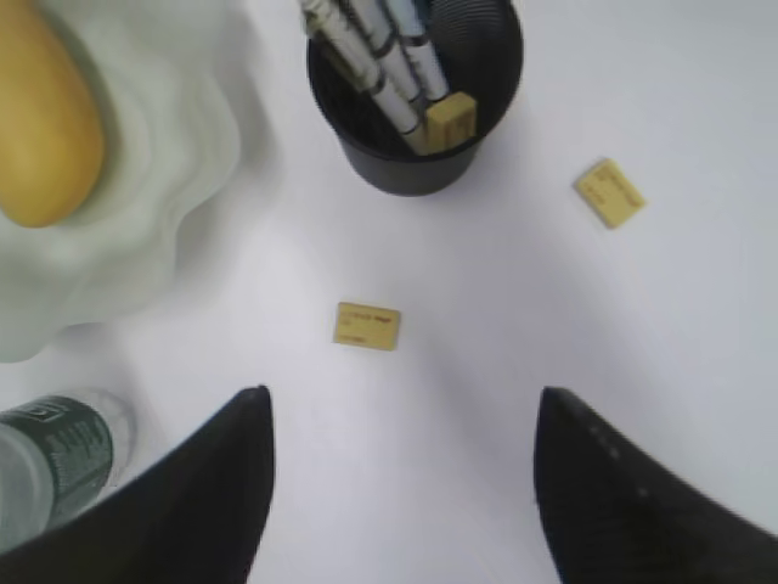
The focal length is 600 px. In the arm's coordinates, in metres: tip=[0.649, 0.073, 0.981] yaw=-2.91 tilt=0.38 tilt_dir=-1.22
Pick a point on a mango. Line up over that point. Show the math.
Mango: pixel (52, 136)
Spot straight below the gripper: (411, 337)
Offset right in the picture ≈ -0.166 m
Offset up in the picture ≈ 0.096 m
Picture right, in the arm's axes = (cos(yaw), sin(yaw)) = (cos(-2.91), sin(-2.91)) = (-0.973, -0.230)
Picture up, in the arm's axes = (-sin(yaw), cos(yaw)) = (0.230, -0.973)
Move = offset right * picture right + offset up * picture up = -0.166 * (-0.973, -0.230) + 0.096 * (0.230, -0.973) = (0.184, -0.055) m
Goal = tip + move = (0.649, 0.073) + (0.184, -0.055) = (0.833, 0.018) m
Length of the move = sqrt(0.184^2 + (-0.055)^2) = 0.192 m
Lined up already (within 0.02 m)? 0.192 >= 0.02, so no
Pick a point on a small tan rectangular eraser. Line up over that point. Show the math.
Small tan rectangular eraser: pixel (368, 327)
Spot straight below the gripper: (411, 337)
Offset right in the picture ≈ -0.023 m
Offset up in the picture ≈ 0.006 m
Picture right, in the arm's axes = (cos(yaw), sin(yaw)) = (cos(-2.91), sin(-2.91)) = (-0.973, -0.230)
Picture up, in the arm's axes = (-sin(yaw), cos(yaw)) = (0.230, -0.973)
Move = offset right * picture right + offset up * picture up = -0.023 * (-0.973, -0.230) + 0.006 * (0.230, -0.973) = (0.024, -0.001) m
Goal = tip + move = (0.649, 0.073) + (0.024, -0.001) = (0.673, 0.072) m
Length of the move = sqrt(0.024^2 + (-0.001)^2) = 0.024 m
Lined up already (within 0.02 m)? 0.024 >= 0.02, so no
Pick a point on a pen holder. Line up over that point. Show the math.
Pen holder: pixel (474, 33)
Spot straight below the gripper: (411, 337)
Offset right in the picture ≈ 0.025 m
Offset up in the picture ≈ 0.138 m
Picture right, in the arm's axes = (cos(yaw), sin(yaw)) = (cos(-2.91), sin(-2.91)) = (-0.973, -0.230)
Picture up, in the arm's axes = (-sin(yaw), cos(yaw)) = (0.230, -0.973)
Move = offset right * picture right + offset up * picture up = 0.025 * (-0.973, -0.230) + 0.138 * (0.230, -0.973) = (0.007, -0.140) m
Goal = tip + move = (0.649, 0.073) + (0.007, -0.140) = (0.656, -0.067) m
Length of the move = sqrt(0.007^2 + (-0.140)^2) = 0.140 m
Lined up already (within 0.02 m)? 0.140 >= 0.02, so no
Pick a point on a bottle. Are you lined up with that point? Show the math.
Bottle: pixel (66, 443)
Spot straight below the gripper: (411, 337)
Offset right in the picture ≈ -0.145 m
Offset up in the picture ≈ -0.038 m
Picture right, in the arm's axes = (cos(yaw), sin(yaw)) = (cos(-2.91), sin(-2.91)) = (-0.973, -0.230)
Picture up, in the arm's axes = (-sin(yaw), cos(yaw)) = (0.230, -0.973)
Move = offset right * picture right + offset up * picture up = -0.145 * (-0.973, -0.230) + (-0.038) * (0.230, -0.973) = (0.132, 0.070) m
Goal = tip + move = (0.649, 0.073) + (0.132, 0.070) = (0.781, 0.143) m
Length of the move = sqrt(0.132^2 + 0.070^2) = 0.149 m
Lined up (within 0.02 m)? 0.149 >= 0.02, so no
